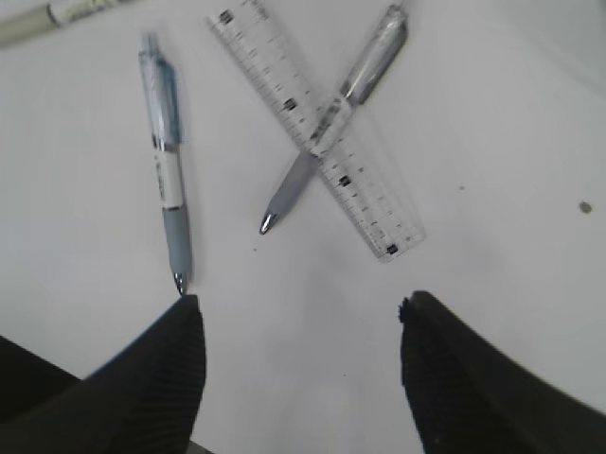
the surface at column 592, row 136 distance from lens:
244 millimeters.
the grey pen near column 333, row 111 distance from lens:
240 millimeters.
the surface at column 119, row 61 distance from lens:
248 millimeters.
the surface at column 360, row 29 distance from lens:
238 millimeters.
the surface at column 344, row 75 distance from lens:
244 millimeters.
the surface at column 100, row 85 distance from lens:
252 millimeters.
